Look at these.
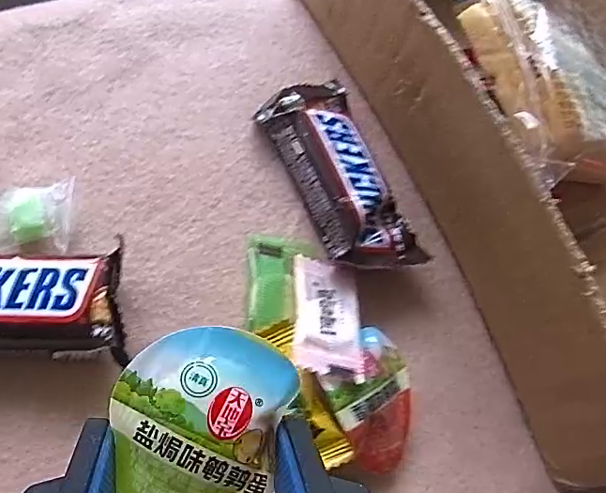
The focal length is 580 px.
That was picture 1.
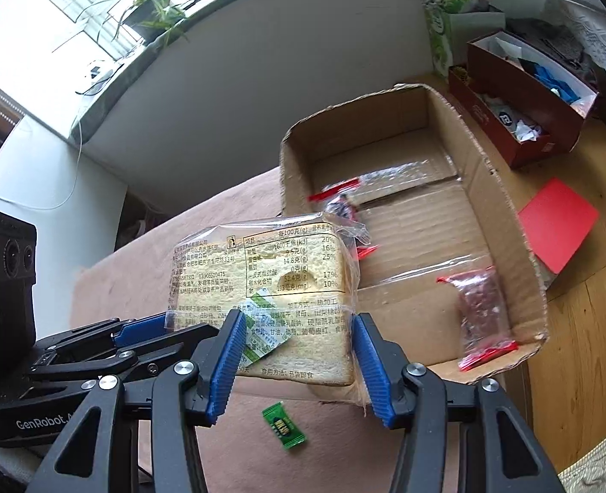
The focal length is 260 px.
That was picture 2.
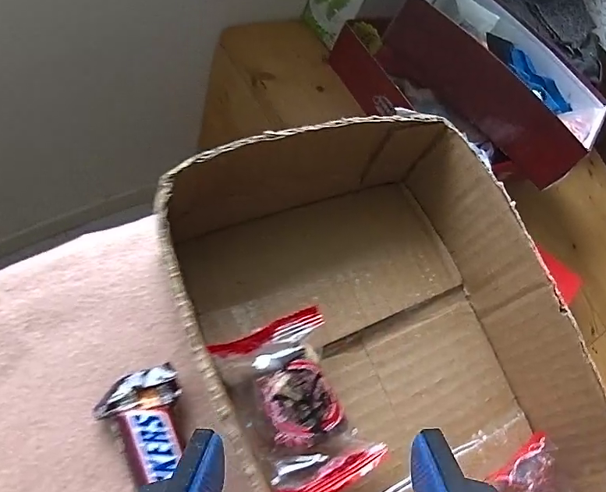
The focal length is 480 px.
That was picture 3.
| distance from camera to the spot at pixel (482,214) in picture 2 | 19.2 cm |
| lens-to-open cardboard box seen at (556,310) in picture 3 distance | 22.3 cm |
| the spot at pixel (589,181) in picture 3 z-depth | 81.9 cm |
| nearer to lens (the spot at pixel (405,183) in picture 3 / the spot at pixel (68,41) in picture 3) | the spot at pixel (405,183) in picture 3 |
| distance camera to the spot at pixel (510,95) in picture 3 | 55.4 cm |
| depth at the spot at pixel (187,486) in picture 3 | 8.8 cm |
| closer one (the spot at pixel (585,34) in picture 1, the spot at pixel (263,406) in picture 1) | the spot at pixel (263,406) in picture 1 |
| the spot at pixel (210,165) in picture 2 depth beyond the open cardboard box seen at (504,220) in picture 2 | 67.9 cm |
